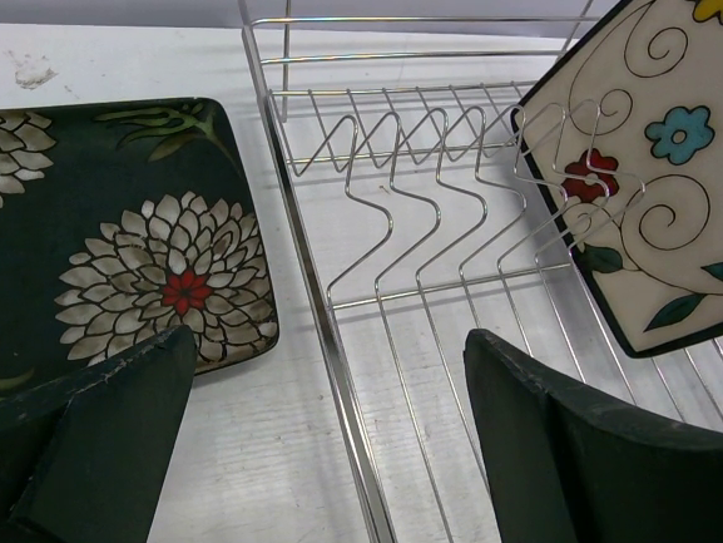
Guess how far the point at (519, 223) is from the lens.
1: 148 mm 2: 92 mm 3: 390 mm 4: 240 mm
3: 390 mm

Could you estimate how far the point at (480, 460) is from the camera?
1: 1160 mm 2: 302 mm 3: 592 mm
2: 302 mm

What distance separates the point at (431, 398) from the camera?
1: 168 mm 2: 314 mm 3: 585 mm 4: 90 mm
2: 314 mm

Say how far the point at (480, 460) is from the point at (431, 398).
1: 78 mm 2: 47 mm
2: 47 mm

